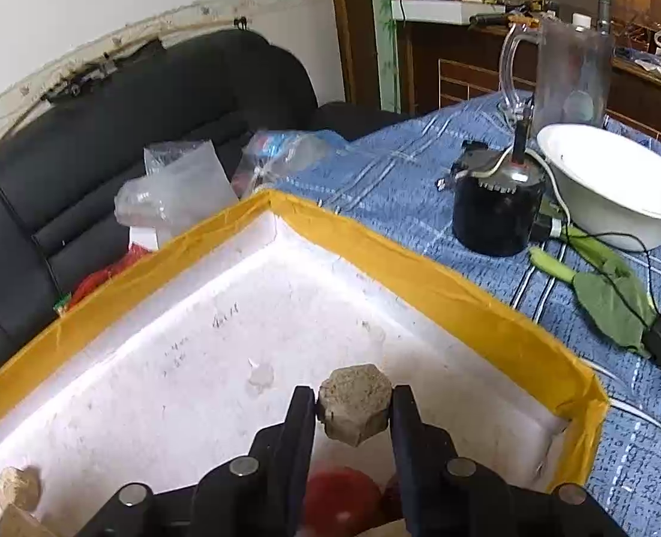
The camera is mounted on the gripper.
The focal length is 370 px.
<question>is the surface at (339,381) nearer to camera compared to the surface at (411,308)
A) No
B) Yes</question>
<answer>B</answer>
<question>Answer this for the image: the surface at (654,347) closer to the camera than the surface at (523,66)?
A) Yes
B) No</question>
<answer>A</answer>
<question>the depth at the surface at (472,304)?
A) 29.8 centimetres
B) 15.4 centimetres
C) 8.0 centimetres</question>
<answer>B</answer>
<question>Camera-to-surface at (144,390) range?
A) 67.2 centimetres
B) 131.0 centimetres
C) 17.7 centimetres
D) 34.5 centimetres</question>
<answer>C</answer>
